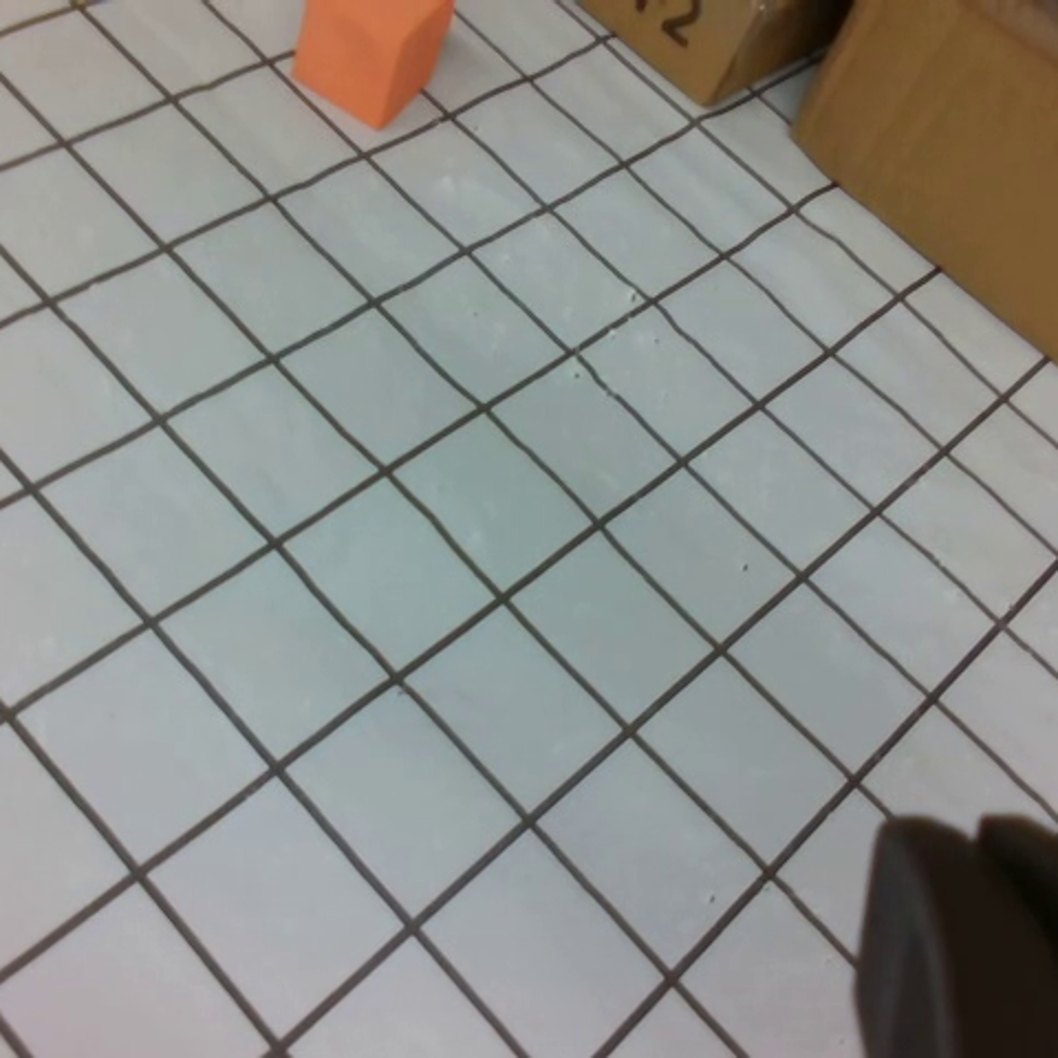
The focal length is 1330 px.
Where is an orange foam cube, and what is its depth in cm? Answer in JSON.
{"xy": [375, 49], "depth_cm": 41.2}
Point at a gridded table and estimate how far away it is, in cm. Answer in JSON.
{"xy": [397, 554], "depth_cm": 35.1}
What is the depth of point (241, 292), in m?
0.384
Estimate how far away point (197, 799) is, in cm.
30.4
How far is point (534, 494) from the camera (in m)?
0.372
